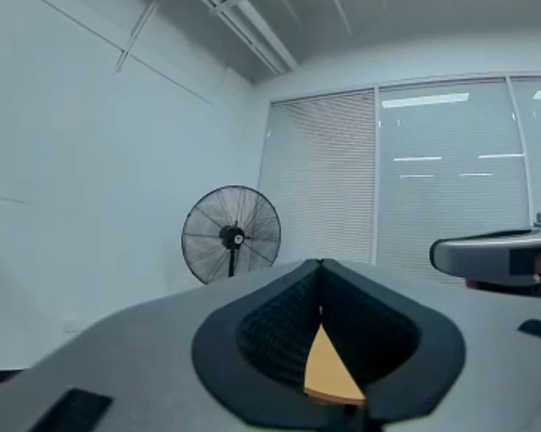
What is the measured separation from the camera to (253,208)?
185.7 centimetres

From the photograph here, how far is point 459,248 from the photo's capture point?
0.141m

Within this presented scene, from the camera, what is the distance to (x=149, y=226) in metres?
1.752

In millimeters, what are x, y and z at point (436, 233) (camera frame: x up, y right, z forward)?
(-192, 1172, 1382)

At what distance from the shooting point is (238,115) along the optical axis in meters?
2.345

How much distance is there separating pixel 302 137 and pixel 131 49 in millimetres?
1638

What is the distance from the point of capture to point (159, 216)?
1.810 meters

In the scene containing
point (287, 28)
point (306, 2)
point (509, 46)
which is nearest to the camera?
point (509, 46)

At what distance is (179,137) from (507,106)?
275.3cm

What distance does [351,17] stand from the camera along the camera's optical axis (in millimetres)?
1741

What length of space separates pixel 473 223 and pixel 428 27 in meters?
1.893

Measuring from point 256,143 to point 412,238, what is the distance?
69.33 inches

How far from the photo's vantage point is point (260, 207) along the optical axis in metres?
1.824

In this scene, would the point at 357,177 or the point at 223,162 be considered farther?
the point at 223,162

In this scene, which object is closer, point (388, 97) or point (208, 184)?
point (388, 97)

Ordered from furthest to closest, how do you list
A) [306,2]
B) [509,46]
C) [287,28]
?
[287,28], [306,2], [509,46]

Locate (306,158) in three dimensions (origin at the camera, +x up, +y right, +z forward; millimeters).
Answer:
(528, 328, 2003)

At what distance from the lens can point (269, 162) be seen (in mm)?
2240

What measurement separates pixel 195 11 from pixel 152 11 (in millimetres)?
511

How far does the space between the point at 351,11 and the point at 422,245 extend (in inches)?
102.77

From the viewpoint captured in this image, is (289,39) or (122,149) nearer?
(122,149)

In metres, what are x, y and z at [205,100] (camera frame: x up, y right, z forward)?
(1.065, -0.660, 1.965)

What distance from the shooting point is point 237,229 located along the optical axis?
1882 millimetres
